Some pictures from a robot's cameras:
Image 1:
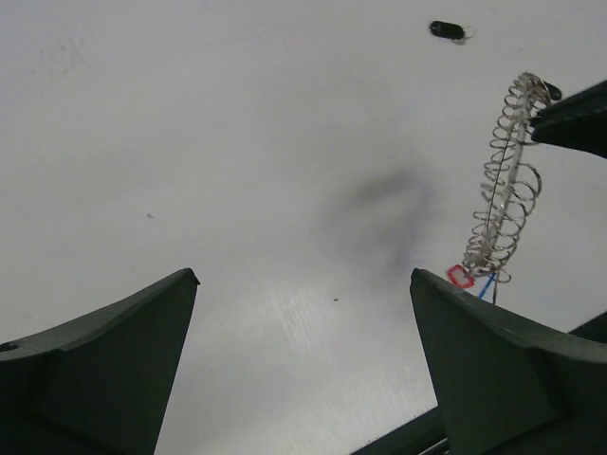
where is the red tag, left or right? right
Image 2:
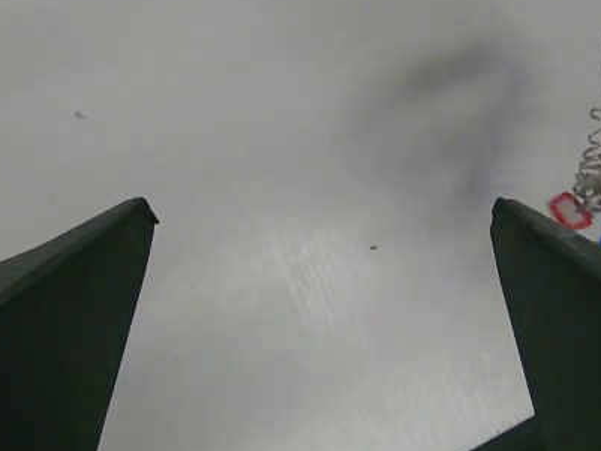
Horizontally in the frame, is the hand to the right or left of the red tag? left
